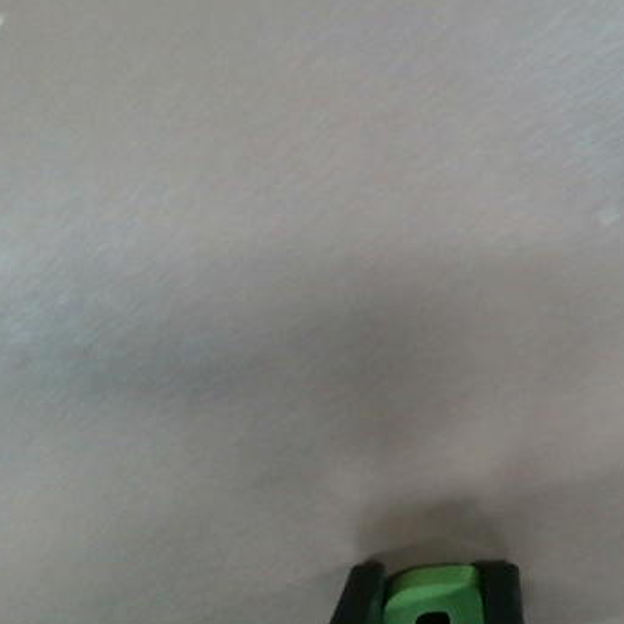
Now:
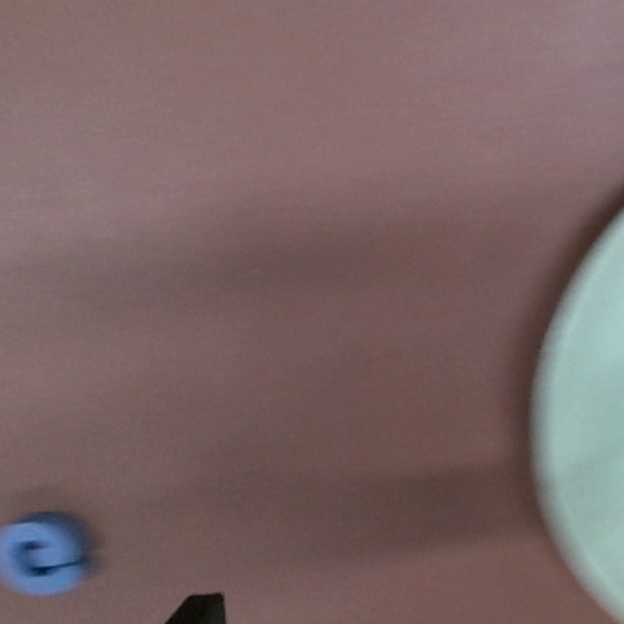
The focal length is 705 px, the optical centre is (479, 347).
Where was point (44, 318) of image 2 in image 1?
[503, 372]
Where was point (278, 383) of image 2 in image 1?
out of view
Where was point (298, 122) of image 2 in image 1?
out of view
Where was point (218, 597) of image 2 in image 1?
on the gripper
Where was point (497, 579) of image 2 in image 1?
out of view
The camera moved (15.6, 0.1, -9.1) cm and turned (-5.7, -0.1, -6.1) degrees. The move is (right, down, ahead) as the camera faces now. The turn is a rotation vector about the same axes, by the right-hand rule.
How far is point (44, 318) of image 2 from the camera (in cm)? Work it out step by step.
Same point in image 1: (503, 372)
Lens distortion: small
Without the rotation = (503, 372) rotated by (5.7, 0.1, 6.1) degrees = (505, 304)
Parallax in x = 505 - 44 = 461 px
Pixels from centre = 505 - 479 = 26 px
Depth = (focal length * move right - pixels from centre * move ahead) / parallax = (705 * 15.6 - 26 * (-9.1)) / 461 = (10998 - (-236.6)) / 461 = 11234.6 / 461 = 24.4 cm
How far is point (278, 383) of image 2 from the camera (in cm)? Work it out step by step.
Same point in image 1: out of view, so can't triangulate
Depth by eye: about 24.6 cm
